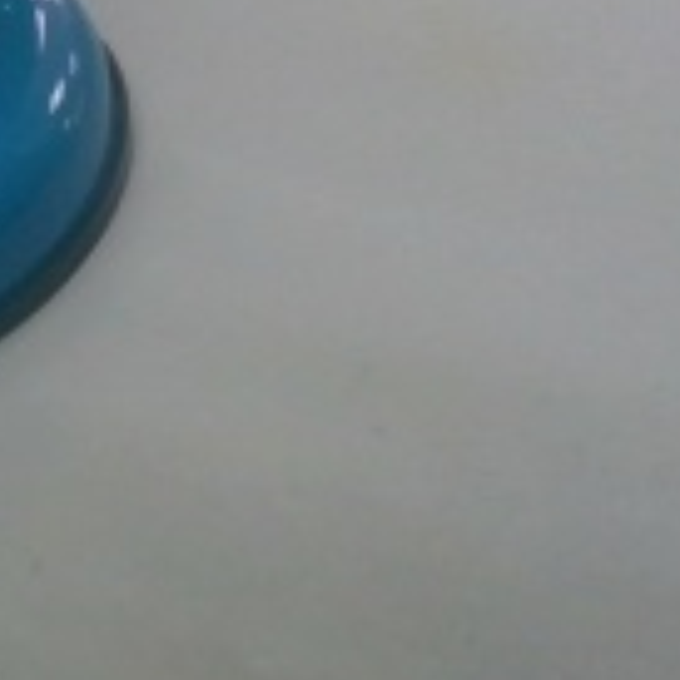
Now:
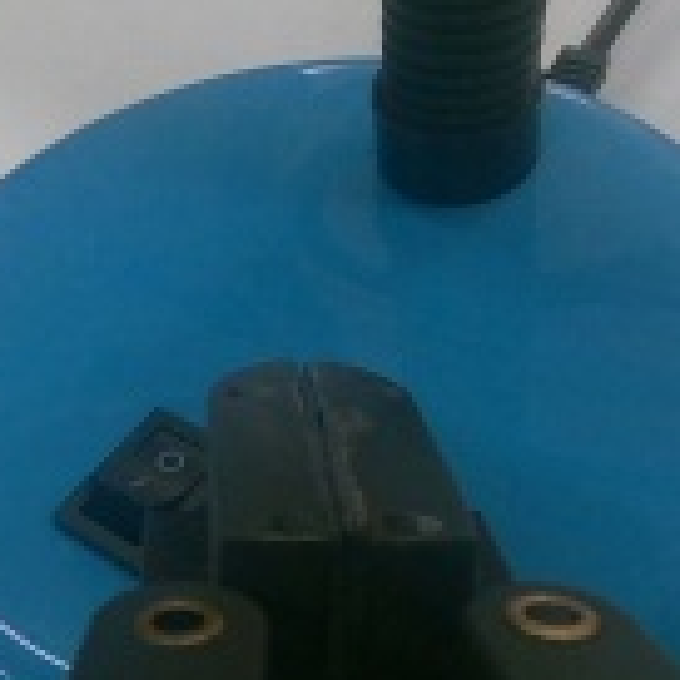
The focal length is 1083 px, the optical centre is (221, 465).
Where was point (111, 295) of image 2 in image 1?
out of view
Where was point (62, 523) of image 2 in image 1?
out of view
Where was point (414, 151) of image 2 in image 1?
out of view
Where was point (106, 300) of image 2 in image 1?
out of view
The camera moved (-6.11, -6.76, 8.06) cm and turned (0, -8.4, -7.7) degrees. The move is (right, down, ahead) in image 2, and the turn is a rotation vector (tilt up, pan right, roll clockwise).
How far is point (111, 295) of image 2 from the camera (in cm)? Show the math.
Same point in image 1: out of view, so can't triangulate
Depth by eye ≈ 15.7 cm
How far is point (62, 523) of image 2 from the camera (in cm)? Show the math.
Same point in image 1: out of view, so can't triangulate
Depth by eye ≈ 13.3 cm
